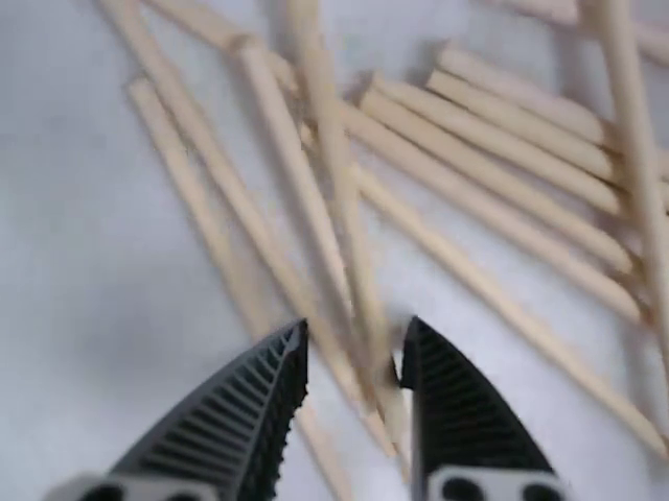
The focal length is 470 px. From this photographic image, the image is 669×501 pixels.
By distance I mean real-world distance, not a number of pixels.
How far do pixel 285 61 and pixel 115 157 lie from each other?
4.4 cm

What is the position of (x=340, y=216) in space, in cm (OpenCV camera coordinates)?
(0.4, -0.6, 10.8)

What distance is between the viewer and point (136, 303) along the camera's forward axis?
0.120 meters

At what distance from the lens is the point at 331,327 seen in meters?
0.123

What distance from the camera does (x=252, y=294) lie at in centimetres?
11.8

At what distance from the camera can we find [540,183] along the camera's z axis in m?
0.106

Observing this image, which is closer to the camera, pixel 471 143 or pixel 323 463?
pixel 471 143

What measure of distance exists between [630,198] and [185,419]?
104 mm

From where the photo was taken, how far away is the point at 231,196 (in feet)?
0.348

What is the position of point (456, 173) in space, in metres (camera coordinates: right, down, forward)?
(0.029, -0.016, 0.104)

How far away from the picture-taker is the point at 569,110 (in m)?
0.098

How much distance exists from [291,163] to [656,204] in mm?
79

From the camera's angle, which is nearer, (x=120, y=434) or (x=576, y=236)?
(x=576, y=236)

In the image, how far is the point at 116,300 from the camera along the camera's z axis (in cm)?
12.0

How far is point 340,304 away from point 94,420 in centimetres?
7.8

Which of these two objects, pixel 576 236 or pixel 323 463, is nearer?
pixel 576 236

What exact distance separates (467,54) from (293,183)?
44mm

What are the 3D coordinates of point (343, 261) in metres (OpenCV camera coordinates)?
(0.005, 0.004, 0.113)

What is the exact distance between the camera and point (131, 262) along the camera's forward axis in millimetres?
116

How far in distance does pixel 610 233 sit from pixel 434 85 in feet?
0.180

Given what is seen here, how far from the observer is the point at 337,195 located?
0.347 ft
